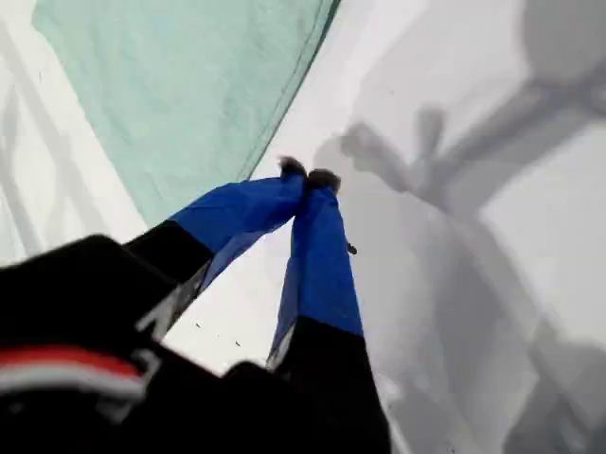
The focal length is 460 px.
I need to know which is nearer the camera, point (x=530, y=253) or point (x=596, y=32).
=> point (x=596, y=32)
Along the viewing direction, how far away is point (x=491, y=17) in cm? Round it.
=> 14 centimeters
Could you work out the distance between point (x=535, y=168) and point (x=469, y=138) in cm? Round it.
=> 2 centimeters
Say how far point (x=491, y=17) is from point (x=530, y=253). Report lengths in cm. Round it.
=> 7 centimeters
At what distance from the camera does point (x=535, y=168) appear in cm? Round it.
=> 14 centimeters
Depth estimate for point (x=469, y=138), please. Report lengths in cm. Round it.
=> 15 centimeters
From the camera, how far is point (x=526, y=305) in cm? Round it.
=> 15 centimeters
